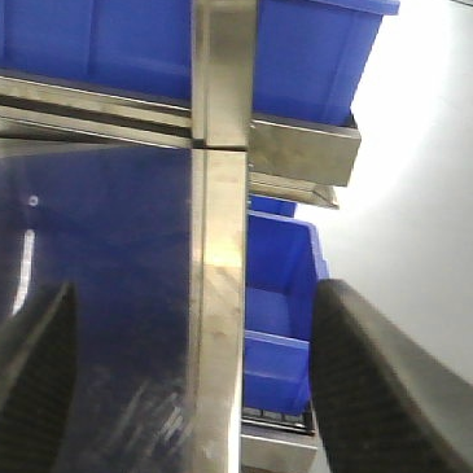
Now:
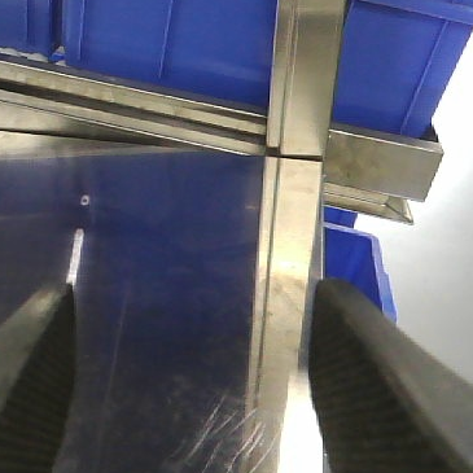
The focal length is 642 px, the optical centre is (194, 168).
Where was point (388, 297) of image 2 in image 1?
hidden
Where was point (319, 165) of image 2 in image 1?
[244, 155]
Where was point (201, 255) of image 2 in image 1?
[125, 248]
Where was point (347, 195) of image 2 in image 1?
[276, 183]
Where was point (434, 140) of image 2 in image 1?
[354, 127]
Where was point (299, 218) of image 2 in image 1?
[227, 208]
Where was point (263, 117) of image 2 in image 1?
[187, 110]
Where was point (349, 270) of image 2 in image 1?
[289, 258]
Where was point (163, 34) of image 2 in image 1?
[86, 31]
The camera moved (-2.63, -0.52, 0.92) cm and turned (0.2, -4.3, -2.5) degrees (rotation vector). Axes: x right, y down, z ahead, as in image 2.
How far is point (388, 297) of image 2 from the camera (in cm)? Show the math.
In image 1: hidden, so can't triangulate
Depth ≈ 116.2 cm
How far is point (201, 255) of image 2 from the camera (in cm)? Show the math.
In image 1: (125, 248)
Lens distortion: small
Corrected for the turn = (125, 248) rotated by (-0.2, 4.3, 2.5) degrees = (170, 248)
Disparity in x = 170 - 201 = -31 px
Pixels from centre = 170 - 194 = -24 px
Depth = (focal length · move right - pixels from centre · move ahead) / disparity = (642 · (-2.63) - (-24) · 0.92) / (-31) = (-1688.46 - (-22.08)) / (-31) = -1666.38 / (-31) = 53.8 cm
